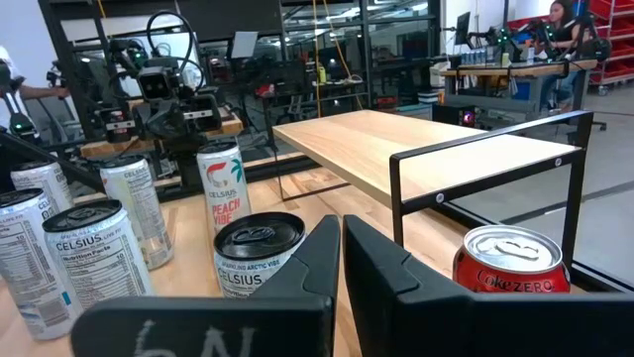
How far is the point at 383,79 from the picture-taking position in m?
4.332

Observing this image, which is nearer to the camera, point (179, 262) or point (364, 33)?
point (179, 262)

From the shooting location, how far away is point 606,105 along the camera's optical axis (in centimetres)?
366.0

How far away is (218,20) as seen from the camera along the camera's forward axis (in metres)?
4.397

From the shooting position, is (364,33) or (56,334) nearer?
(56,334)

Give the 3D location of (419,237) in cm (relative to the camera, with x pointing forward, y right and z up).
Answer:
(43.4, 14.1, -8.2)

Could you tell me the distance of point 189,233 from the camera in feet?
1.669

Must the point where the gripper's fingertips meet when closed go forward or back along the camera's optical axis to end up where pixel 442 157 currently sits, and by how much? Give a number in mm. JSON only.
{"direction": "forward", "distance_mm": 177}

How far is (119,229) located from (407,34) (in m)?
4.628

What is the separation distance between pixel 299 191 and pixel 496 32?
11.350 ft

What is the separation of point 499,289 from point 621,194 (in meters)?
2.617

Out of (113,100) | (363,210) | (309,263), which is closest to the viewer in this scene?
(309,263)

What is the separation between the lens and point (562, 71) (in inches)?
106.23

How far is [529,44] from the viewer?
304.9cm

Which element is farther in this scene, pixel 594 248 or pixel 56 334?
pixel 594 248

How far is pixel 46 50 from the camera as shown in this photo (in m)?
2.939

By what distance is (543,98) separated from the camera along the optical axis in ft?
9.687

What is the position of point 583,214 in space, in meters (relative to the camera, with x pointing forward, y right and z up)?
(1.900, 1.602, -0.228)

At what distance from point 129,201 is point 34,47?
357.0cm

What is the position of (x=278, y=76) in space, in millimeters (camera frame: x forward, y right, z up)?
(1499, -169, 462)

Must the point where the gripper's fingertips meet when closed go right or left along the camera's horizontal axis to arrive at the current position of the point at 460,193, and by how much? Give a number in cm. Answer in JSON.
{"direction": "right", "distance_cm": 10.3}

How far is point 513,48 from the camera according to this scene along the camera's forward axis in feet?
9.973

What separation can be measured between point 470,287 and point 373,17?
4597 millimetres

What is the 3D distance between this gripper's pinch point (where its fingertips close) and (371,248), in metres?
0.030

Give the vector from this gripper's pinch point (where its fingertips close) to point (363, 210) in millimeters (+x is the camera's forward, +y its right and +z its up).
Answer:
(409, 66, -36)

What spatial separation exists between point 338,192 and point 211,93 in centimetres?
28.6

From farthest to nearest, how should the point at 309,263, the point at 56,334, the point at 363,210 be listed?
the point at 363,210, the point at 56,334, the point at 309,263
